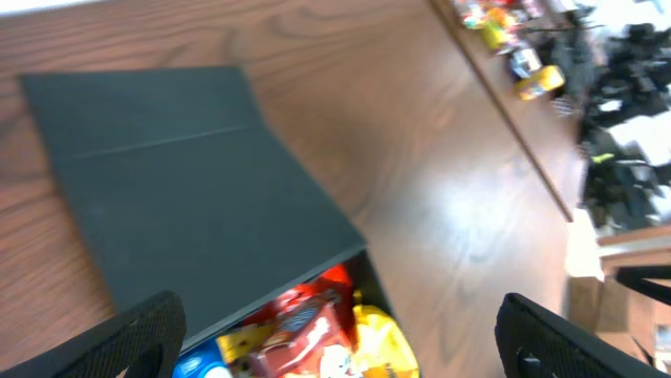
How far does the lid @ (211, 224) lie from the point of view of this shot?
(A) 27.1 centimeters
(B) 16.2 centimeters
(A) 27.1 centimeters
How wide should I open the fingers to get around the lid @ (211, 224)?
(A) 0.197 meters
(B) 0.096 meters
(A) 0.197 meters
